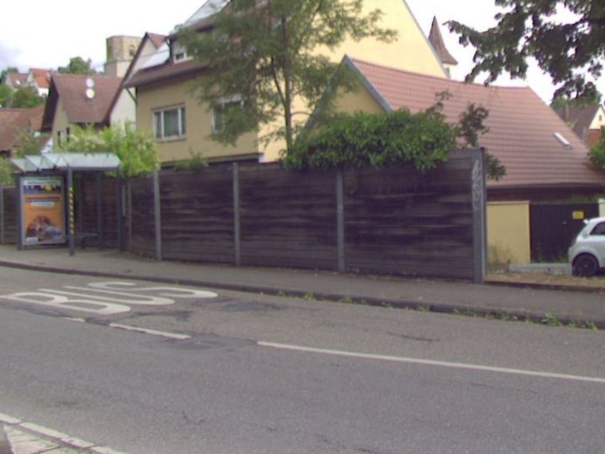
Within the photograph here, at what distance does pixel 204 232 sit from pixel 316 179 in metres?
3.81

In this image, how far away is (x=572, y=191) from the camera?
31.9 meters

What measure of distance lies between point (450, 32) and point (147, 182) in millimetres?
8667

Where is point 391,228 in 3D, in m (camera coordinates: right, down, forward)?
(1.53, 0.01, 14.54)

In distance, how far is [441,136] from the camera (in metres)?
13.6

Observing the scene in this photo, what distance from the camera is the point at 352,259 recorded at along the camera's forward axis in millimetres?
15206

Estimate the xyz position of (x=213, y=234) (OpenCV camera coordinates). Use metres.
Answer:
(-1.89, 0.14, 18.28)

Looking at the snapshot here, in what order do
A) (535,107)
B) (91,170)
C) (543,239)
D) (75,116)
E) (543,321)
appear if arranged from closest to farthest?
(543,321) < (91,170) < (543,239) < (535,107) < (75,116)

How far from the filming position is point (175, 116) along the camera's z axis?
3796 cm

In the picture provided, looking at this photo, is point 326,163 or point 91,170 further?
point 91,170

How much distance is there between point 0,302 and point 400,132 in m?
7.29

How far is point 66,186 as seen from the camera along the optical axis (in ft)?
89.1

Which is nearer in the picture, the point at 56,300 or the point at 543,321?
the point at 543,321

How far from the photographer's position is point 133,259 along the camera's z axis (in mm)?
21691

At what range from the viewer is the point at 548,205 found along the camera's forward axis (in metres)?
30.9

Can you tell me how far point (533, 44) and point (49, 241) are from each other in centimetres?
1697

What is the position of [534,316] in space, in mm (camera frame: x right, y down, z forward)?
(2782, 1039, 10172)

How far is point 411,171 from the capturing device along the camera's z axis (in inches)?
554

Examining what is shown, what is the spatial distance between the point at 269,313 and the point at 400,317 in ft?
6.45

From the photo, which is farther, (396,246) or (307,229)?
(307,229)

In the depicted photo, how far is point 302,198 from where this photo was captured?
1610 centimetres

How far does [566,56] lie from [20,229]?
57.0ft

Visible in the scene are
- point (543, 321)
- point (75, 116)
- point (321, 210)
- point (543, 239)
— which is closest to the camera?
point (543, 321)
